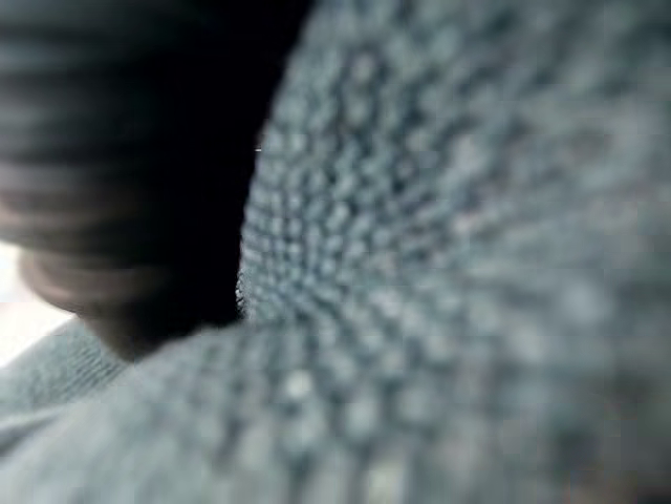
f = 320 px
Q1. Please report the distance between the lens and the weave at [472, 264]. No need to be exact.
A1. About 2 cm.

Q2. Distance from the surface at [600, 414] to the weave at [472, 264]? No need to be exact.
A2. About 1 cm.

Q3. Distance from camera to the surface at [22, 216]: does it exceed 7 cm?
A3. Nope.

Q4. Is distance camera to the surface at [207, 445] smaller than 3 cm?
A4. Yep.

